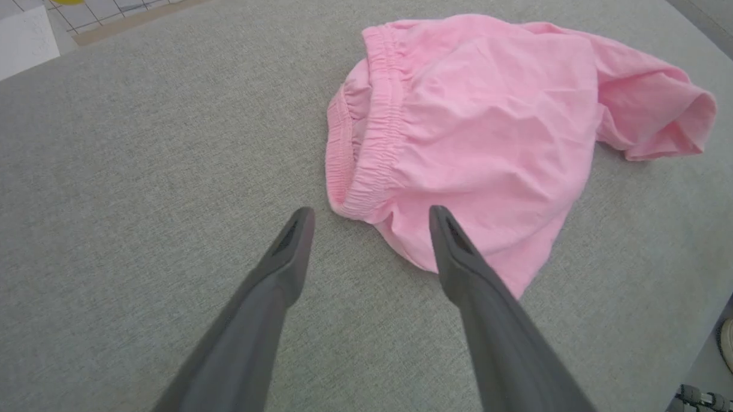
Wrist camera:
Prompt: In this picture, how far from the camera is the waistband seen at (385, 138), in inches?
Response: 6.1 inches

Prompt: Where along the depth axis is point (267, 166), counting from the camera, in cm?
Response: 18.5 centimeters

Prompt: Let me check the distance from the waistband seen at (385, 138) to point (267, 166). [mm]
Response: 81 millimeters

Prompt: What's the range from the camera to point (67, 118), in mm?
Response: 181 millimeters

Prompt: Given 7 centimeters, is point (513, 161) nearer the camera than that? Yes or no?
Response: No

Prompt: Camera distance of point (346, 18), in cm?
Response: 24.7 centimeters

